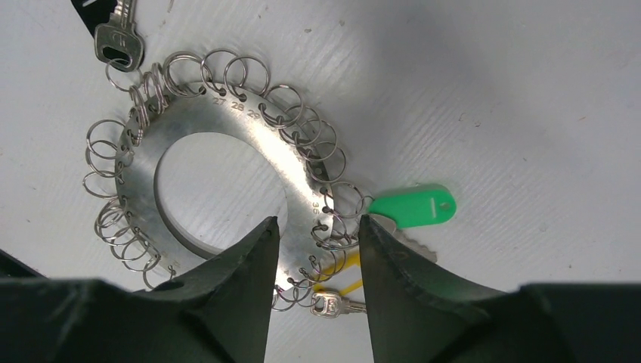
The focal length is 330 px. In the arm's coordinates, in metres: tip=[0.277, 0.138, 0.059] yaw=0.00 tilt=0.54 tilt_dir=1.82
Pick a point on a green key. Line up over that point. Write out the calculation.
Green key: pixel (417, 208)
Going straight down, the gripper lands at: (328, 192)
Gap right in the picture ~ 0.050 m
Gap up in the picture ~ -0.008 m
Picture right, in the arm's axes = (cos(yaw), sin(yaw)) = (cos(0.00), sin(0.00)) = (1.000, 0.000)
Picture up, in the arm's axes = (-sin(yaw), cos(yaw)) = (0.000, 1.000)
Move = gap right * picture right + gap up * picture up = 0.050 * (1.000, 0.000) + (-0.008) * (0.000, 1.000) = (0.050, -0.008) m
New position = tip + move = (0.277, 0.138) + (0.050, -0.008) = (0.327, 0.130) m
Distance to move = sqrt(0.050**2 + (-0.008)**2) = 0.051 m
Lined up to begin with (within 0.02 m)? 0.051 >= 0.02, so no
